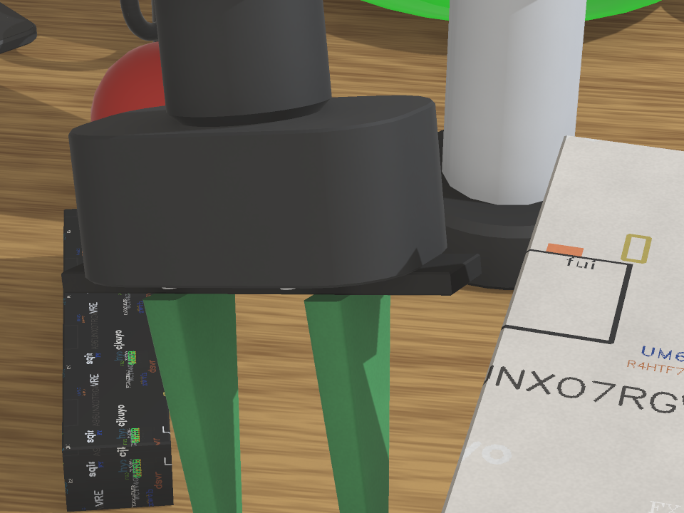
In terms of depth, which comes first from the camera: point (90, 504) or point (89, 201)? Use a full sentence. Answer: When point (90, 504) and point (89, 201) are compared by distance to the camera, the closer is point (89, 201).
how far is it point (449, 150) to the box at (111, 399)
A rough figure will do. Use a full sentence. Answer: The straight-line distance between point (449, 150) and the box at (111, 399) is 220 mm.
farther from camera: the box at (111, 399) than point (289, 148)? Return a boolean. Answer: true
